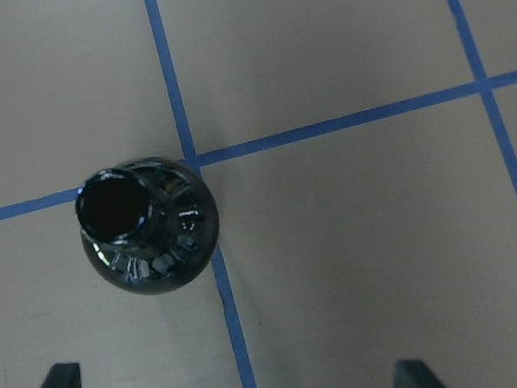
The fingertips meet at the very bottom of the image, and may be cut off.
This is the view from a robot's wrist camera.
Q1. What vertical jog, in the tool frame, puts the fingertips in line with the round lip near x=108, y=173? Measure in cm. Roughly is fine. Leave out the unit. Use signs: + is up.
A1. 6

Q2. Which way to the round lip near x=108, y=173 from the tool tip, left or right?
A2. left

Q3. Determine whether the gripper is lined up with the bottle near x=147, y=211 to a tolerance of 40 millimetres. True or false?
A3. False.

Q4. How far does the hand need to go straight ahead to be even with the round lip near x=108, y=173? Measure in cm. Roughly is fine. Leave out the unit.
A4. 3

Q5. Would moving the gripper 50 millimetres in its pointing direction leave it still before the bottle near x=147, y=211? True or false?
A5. False.

